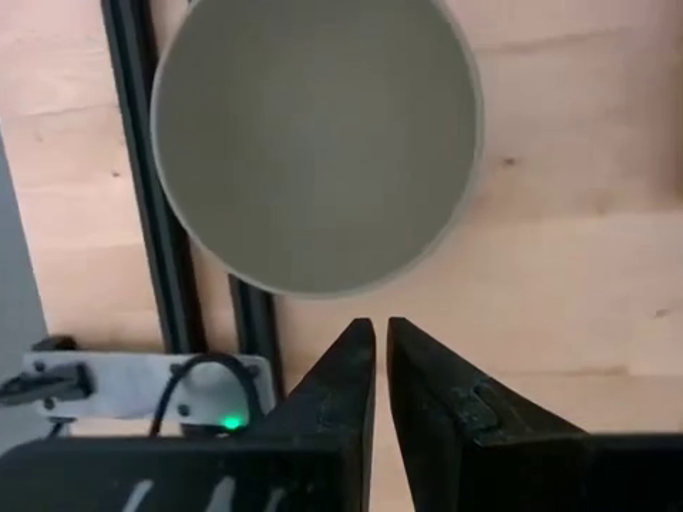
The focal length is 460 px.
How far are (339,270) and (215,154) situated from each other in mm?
85

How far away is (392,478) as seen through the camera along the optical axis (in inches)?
11.97

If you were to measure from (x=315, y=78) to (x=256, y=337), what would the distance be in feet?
0.507

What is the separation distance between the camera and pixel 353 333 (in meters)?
0.092

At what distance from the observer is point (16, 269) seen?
1.287 metres

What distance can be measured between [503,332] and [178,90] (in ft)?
0.704

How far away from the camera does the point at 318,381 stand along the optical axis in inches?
2.80

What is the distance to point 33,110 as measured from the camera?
305 mm

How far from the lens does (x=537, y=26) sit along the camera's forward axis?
23.0 centimetres

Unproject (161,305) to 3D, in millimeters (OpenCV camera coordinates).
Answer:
(-114, 31, 290)

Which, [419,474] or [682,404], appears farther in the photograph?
[682,404]

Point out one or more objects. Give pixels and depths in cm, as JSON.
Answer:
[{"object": "olive bowl", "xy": [316, 142], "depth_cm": 25.6}]

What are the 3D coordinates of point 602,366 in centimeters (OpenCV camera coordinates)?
(14.9, 6.3, 26.0)

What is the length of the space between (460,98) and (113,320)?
0.876 ft

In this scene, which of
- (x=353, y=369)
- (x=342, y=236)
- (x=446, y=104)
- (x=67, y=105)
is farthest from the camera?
(x=67, y=105)

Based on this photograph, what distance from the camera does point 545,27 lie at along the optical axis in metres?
0.230

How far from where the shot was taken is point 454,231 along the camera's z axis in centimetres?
26.1

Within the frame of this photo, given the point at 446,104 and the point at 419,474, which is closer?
the point at 419,474
